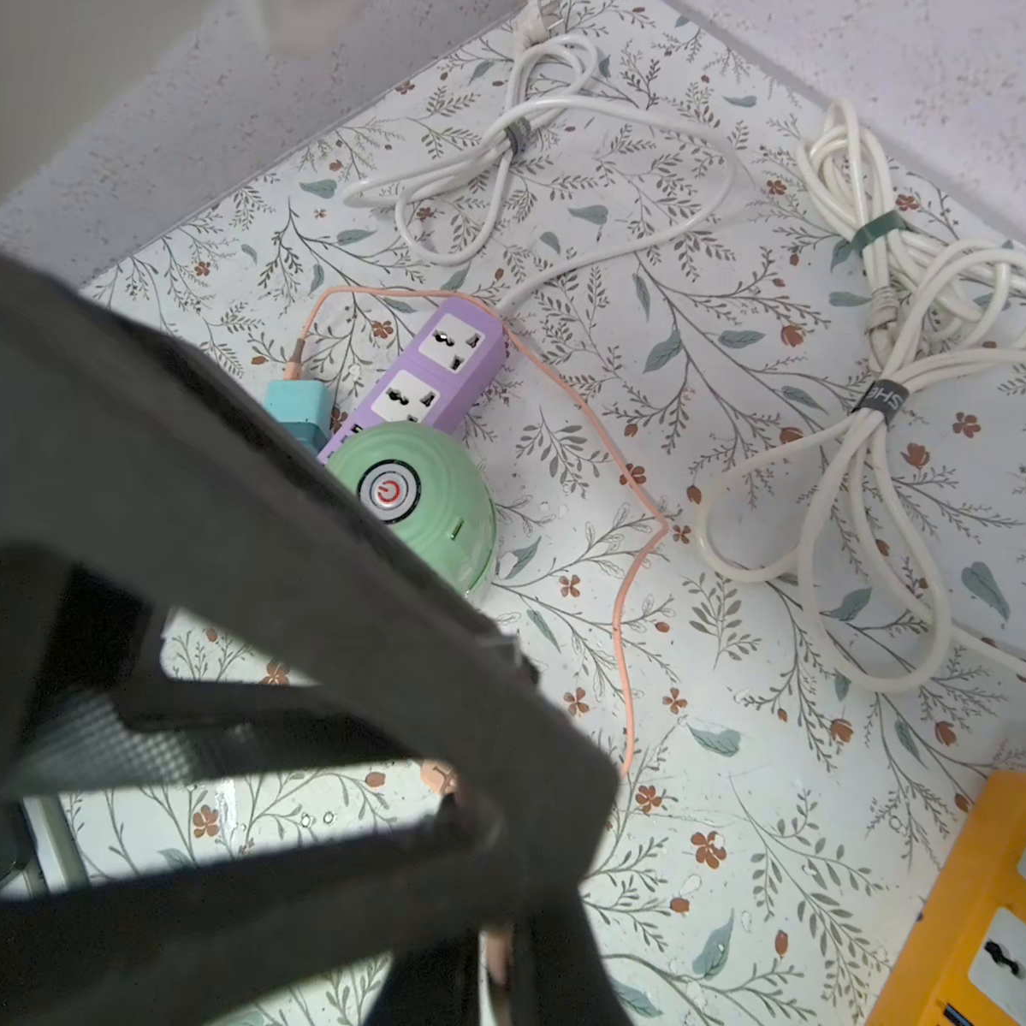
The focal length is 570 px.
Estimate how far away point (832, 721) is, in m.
0.315
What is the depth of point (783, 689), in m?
0.322
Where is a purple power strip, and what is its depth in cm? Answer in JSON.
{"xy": [436, 372], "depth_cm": 37.5}
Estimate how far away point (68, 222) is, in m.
0.492
